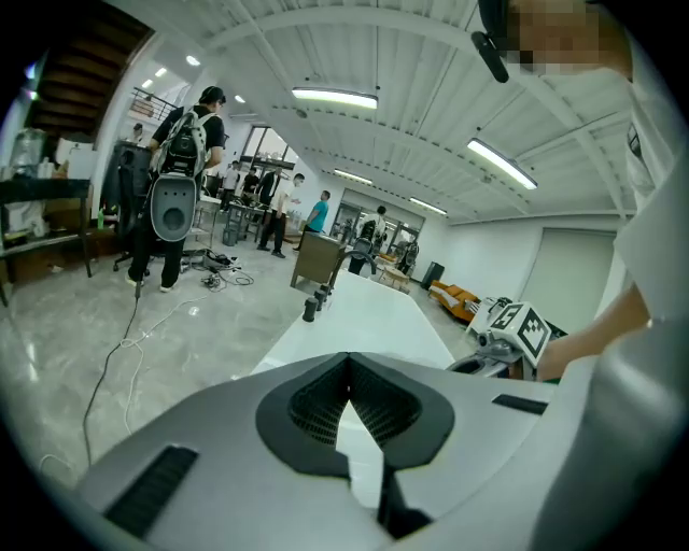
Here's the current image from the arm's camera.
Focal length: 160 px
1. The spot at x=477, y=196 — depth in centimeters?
It's 297 cm away.
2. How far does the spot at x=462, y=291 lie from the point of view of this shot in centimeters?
The spot at x=462, y=291 sits about 356 cm away.
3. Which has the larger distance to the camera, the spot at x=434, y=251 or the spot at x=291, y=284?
The spot at x=434, y=251 is further.
